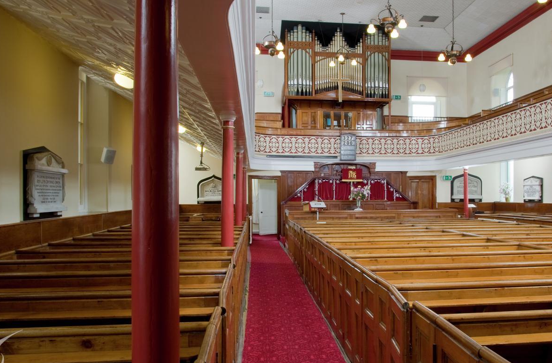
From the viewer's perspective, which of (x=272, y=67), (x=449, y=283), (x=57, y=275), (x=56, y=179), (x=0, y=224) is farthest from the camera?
(x=272, y=67)

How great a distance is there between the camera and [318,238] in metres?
5.55

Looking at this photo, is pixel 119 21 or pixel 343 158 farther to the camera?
pixel 343 158

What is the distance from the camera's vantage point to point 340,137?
13.6 meters

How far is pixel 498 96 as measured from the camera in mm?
14753

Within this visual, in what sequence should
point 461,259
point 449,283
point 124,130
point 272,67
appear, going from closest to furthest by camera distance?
point 449,283, point 461,259, point 124,130, point 272,67

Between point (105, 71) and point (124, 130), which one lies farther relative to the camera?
point (124, 130)

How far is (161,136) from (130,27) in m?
2.51

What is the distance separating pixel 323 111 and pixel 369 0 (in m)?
4.10

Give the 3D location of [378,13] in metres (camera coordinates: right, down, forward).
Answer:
(3.55, -5.72, 14.18)

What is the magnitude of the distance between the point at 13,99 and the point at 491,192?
15057 mm

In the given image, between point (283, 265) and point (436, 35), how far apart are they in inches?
471

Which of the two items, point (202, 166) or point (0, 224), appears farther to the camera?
point (202, 166)

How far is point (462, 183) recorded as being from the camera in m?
15.2

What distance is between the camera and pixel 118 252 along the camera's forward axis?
14.7 feet

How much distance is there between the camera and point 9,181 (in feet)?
16.3

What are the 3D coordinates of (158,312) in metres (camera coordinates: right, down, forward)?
(-0.41, 0.47, 1.53)

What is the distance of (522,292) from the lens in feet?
8.42

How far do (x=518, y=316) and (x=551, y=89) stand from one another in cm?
885

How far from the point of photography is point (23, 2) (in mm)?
4362

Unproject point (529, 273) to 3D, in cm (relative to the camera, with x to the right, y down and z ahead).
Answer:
(212, 77, 322)

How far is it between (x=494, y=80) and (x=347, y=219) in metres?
8.83

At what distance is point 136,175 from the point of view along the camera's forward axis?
5.21ft
